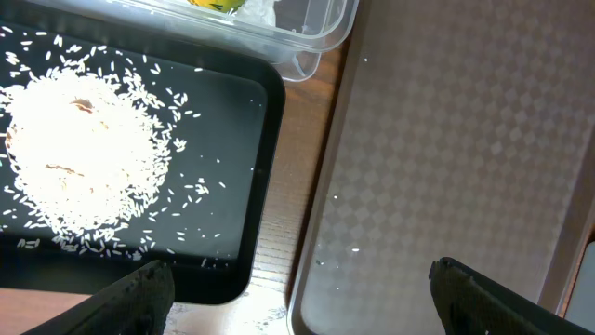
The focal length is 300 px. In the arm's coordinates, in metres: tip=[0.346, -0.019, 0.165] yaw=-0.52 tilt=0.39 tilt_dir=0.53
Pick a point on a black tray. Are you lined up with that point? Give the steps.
Black tray: at (236, 91)
Spot straight below the gripper: (259, 184)
Offset right in the picture ≈ -0.019 m
Offset up in the picture ≈ 0.077 m
Picture right, in the arm's axes = (cos(yaw), sin(yaw)) = (cos(-0.52), sin(-0.52)) = (0.868, -0.497)
Picture up, in the arm's axes = (-sin(yaw), cos(yaw)) = (0.497, 0.868)
Move = offset right * picture right + offset up * picture up = -0.019 * (0.868, -0.497) + 0.077 * (0.497, 0.868) = (0.022, 0.076) m
Goal = tip + move = (0.346, -0.019) + (0.022, 0.076) = (0.368, 0.057) m
Length of the move = sqrt(0.022^2 + 0.076^2) = 0.079 m
Lined up (within 0.02 m)? 0.079 >= 0.02, so no
